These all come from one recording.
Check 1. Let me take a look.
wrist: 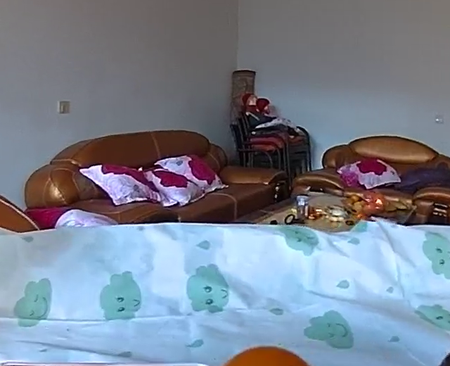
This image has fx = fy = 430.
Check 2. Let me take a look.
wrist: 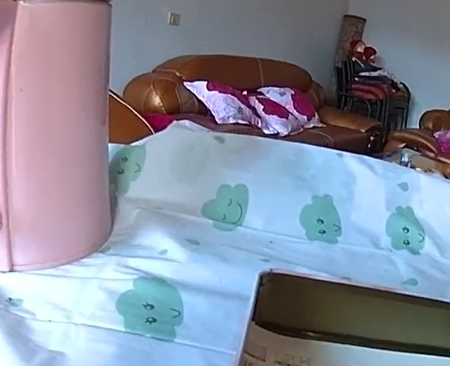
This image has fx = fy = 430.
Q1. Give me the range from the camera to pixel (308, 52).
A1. approximately 13.8 feet

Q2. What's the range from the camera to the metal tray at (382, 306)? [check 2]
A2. approximately 0.8 feet

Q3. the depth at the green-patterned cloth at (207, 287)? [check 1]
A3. approximately 1.4 feet

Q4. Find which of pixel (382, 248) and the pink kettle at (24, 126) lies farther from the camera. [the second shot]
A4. pixel (382, 248)

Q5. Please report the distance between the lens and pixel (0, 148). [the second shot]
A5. approximately 0.9 feet

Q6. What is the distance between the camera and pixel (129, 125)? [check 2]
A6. approximately 4.1 feet

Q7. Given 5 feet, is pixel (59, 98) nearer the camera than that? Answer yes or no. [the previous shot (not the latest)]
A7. no

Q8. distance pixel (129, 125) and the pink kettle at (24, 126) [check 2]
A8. approximately 3.2 feet

